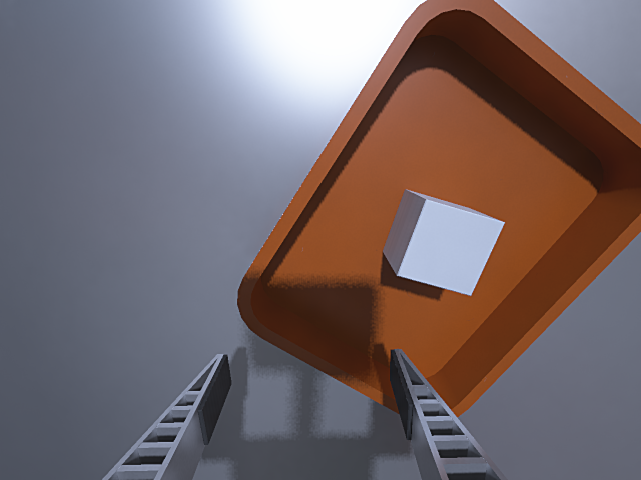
Operator: Along the approach vector, what's the offset from the TCP to the tray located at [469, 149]?
Robot: 1.4 inches
Operator: how far r the fingers from the cube
Robot: 3.1 inches
Operator: Give the along-axis distance from the fingertip plane to point [41, 268].
Robot: 1.5 inches
Operator: the 3d offset from hand to point [180, 116] in hand frame
Robot: 2.4 inches left, 4.3 inches up and 1.5 inches forward
